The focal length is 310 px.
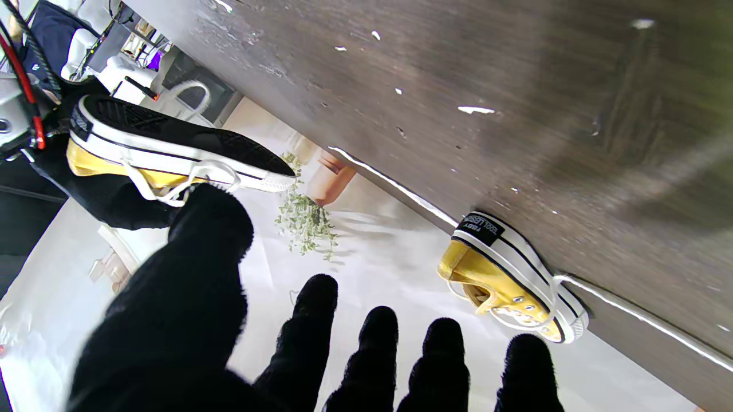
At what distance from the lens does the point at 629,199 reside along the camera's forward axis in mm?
114

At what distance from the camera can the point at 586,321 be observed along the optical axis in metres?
0.322

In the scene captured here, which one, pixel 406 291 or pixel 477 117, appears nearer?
pixel 477 117

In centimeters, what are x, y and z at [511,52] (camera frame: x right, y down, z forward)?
(4.5, -4.9, 9.0)

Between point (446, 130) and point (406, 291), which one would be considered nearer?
point (446, 130)

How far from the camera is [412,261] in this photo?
1.742ft

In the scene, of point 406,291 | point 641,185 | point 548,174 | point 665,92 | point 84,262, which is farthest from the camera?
point 84,262

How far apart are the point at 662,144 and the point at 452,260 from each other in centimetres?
18.5

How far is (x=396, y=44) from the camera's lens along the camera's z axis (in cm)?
13.2

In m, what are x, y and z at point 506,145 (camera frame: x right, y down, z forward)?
(0.070, -0.035, 0.143)

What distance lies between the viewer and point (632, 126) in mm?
83

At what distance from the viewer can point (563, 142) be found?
0.366ft

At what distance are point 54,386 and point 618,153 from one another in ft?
3.737

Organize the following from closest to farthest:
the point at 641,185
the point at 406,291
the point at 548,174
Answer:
the point at 641,185, the point at 548,174, the point at 406,291

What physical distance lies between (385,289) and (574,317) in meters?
0.287

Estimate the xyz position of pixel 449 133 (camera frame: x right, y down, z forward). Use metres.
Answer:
(0.053, -0.051, 0.177)

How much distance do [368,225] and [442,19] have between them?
490 millimetres

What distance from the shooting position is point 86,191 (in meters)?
0.296

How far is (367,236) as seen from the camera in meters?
0.577

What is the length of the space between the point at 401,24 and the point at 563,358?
1.565ft

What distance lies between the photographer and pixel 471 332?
0.474 meters

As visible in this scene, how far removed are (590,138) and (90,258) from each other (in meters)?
1.031

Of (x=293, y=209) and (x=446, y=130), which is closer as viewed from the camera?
(x=446, y=130)
